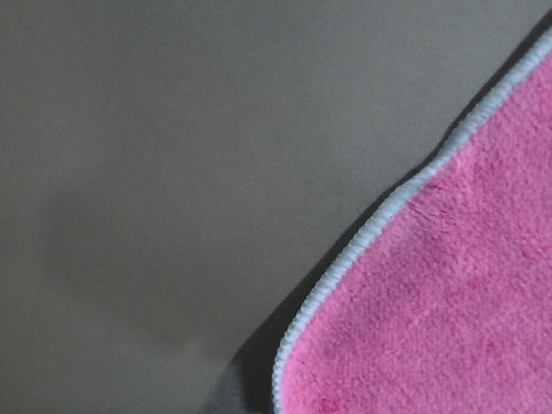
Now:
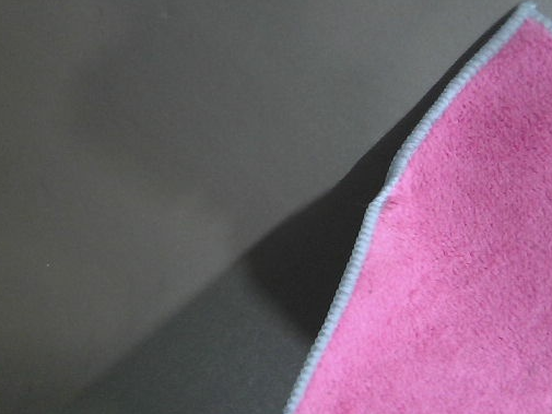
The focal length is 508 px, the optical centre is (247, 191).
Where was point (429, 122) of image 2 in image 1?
moved
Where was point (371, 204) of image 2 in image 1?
moved
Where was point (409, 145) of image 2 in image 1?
moved
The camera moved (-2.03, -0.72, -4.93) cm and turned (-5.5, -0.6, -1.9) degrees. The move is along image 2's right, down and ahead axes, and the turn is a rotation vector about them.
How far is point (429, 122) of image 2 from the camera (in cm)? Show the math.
Match in image 1: it moved, so can't triangulate
Depth by eye ≈ 21.5 cm
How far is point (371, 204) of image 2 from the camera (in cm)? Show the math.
Match in image 1: it moved, so can't triangulate
Depth by eye ≈ 21.3 cm
